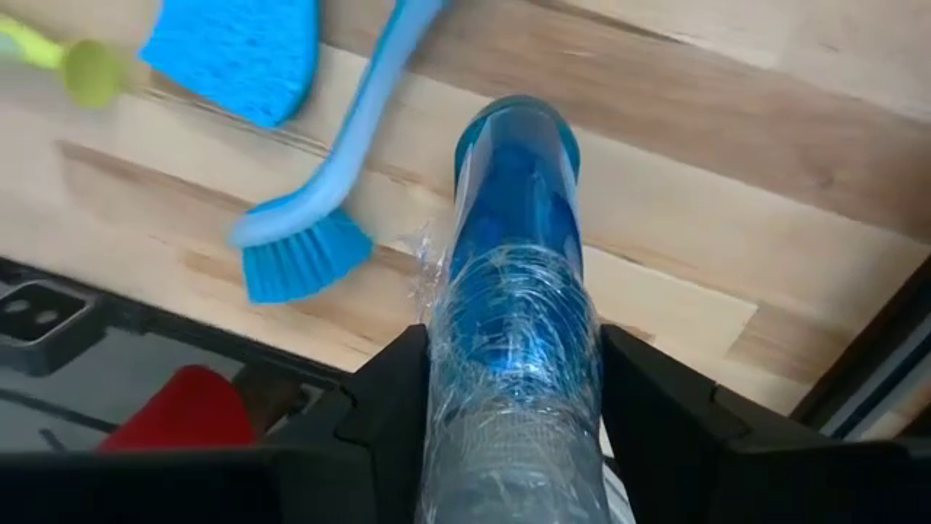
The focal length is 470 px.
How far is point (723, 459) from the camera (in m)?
0.06
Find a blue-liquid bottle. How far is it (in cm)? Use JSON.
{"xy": [512, 456], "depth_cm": 7.2}
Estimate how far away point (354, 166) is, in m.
0.22
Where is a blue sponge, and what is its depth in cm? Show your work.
Position in the image: (230, 45)
Endpoints: (149, 63), (314, 63)
Apparent size = 314 − 149 = 165 px
True size ≈ 7.5 cm
Depth = focal length × true size ÷ apparent size = 470 × 7.5 ÷ 165 = 21.4 cm
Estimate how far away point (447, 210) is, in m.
0.24
